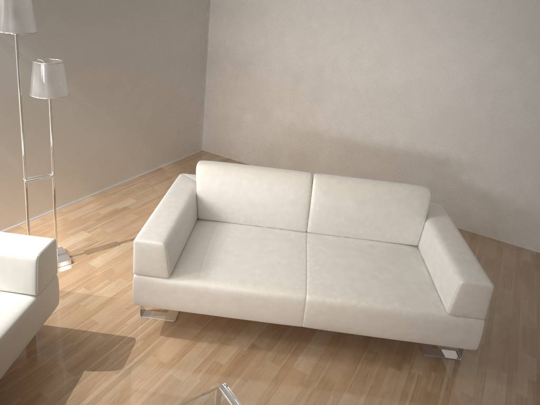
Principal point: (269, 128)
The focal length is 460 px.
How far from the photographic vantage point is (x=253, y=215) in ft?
9.38

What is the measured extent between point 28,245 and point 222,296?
95cm

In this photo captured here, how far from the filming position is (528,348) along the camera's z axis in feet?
8.66

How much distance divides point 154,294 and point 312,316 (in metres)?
0.81

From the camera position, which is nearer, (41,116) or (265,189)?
(265,189)

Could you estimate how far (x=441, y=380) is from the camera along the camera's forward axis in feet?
7.72

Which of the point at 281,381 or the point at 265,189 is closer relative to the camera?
the point at 281,381

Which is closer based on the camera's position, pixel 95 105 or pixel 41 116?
pixel 41 116

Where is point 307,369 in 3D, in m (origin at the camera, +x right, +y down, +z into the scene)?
(0.19, 1.22, 2.34)

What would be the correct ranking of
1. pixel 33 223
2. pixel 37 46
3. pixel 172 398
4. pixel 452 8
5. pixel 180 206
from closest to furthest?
pixel 172 398, pixel 180 206, pixel 37 46, pixel 33 223, pixel 452 8

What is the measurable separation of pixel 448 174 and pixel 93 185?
3018 millimetres

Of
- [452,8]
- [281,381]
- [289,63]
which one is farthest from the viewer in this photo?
[289,63]

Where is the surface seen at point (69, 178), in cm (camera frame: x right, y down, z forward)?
(-159, 40, 367)

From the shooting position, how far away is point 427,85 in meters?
3.87

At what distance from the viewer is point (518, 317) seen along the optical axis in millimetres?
2901

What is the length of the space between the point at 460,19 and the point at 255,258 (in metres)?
2.49

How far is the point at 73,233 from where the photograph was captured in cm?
333

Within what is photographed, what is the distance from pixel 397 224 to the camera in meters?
2.82

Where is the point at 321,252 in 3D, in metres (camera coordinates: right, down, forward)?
(0.30, 0.71, 2.65)

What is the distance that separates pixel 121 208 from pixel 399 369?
240cm

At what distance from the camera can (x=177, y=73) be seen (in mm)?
4543

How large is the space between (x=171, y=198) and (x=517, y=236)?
284cm

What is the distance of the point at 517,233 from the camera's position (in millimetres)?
3768
